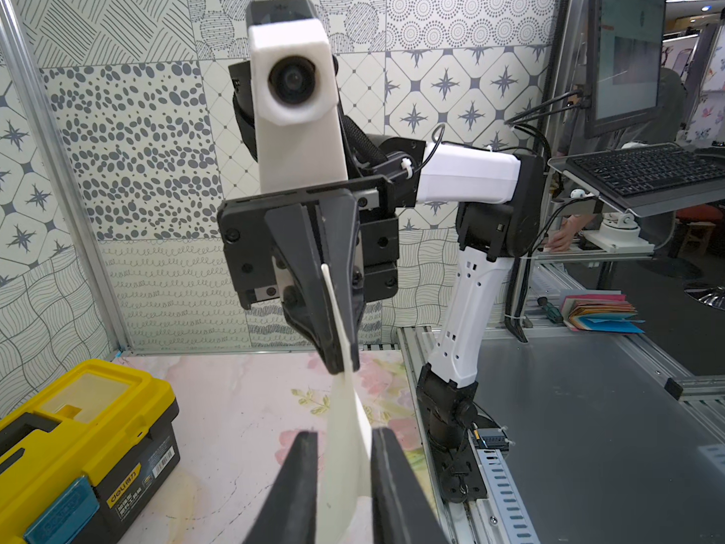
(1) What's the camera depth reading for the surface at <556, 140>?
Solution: 69.6 centimeters.
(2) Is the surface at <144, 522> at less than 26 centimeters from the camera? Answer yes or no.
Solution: No.
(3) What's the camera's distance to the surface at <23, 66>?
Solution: Its depth is about 59.0 centimeters.
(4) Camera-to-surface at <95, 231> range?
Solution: It's roughly 75.4 centimeters from the lens.
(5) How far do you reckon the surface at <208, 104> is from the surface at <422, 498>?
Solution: About 75.3 centimeters.
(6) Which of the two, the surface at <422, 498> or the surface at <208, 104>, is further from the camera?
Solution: The surface at <208, 104>, I'd say.
